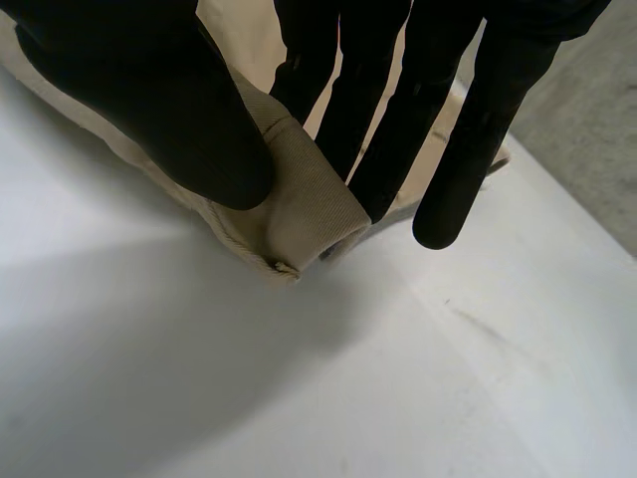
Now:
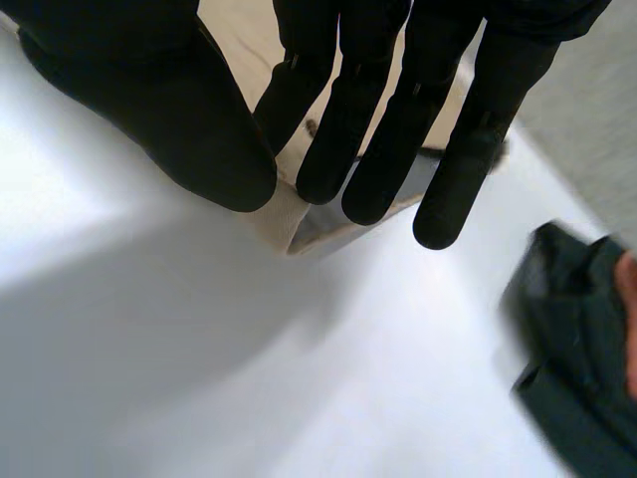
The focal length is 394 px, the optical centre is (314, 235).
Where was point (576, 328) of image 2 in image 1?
out of view
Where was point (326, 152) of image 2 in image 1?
moved
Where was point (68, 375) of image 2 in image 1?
out of view
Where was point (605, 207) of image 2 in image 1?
out of view
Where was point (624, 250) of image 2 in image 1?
out of view
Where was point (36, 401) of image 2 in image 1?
out of view
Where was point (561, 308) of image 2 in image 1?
out of view
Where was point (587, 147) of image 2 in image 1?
out of view
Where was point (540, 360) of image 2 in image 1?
out of view
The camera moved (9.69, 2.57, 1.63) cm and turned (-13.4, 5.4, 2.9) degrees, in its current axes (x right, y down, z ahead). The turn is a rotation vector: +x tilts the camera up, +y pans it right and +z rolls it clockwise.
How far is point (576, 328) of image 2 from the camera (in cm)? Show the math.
In image 1: out of view, so can't triangulate
Estimated depth ≈ 23.3 cm
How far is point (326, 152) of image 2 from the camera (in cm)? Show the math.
In image 1: it moved, so can't triangulate
Estimated depth ≈ 12.9 cm
